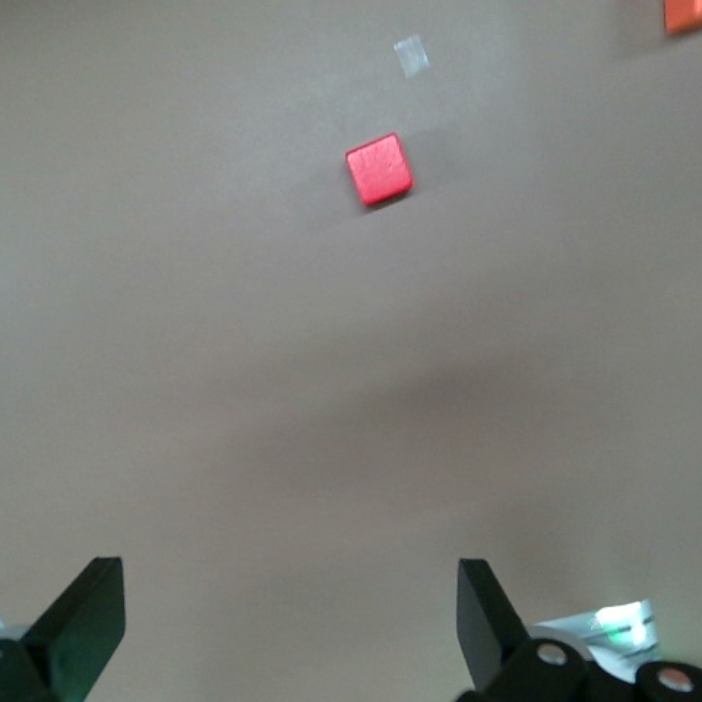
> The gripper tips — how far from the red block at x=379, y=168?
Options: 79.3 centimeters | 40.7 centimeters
40.7 centimeters
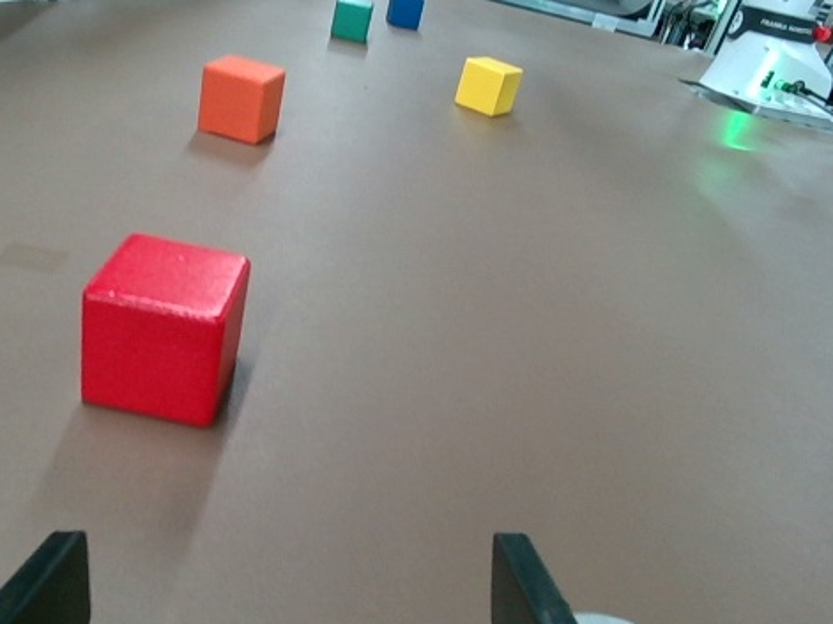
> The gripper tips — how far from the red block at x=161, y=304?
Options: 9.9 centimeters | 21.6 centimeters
9.9 centimeters
